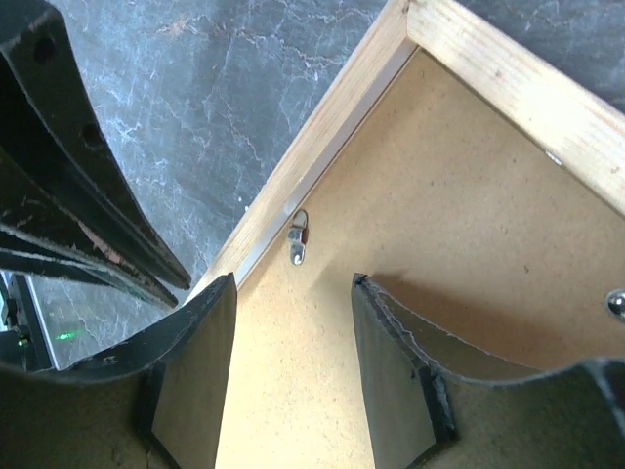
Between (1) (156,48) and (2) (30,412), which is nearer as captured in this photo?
(2) (30,412)

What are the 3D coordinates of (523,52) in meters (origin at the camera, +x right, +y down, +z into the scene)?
(0.055, -0.047, 0.111)

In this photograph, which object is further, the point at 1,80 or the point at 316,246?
the point at 316,246

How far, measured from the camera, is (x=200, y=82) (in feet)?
0.794

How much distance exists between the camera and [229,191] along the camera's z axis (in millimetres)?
223

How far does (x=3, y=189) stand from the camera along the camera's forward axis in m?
0.117

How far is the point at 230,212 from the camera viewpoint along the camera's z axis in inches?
8.76

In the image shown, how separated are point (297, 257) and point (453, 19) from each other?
101mm

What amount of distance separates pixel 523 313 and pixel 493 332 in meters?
0.011

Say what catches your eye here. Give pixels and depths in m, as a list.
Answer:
- board (473, 234): 0.130 m

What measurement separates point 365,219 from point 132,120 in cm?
21.9

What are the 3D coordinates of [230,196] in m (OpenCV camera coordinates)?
(-0.043, -0.020, 0.222)

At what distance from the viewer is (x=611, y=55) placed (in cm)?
11.5

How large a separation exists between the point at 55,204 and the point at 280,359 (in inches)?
4.20

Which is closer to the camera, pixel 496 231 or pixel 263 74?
pixel 496 231

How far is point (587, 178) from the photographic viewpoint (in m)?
0.103

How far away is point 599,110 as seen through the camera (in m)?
0.101

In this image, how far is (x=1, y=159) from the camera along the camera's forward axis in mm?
114
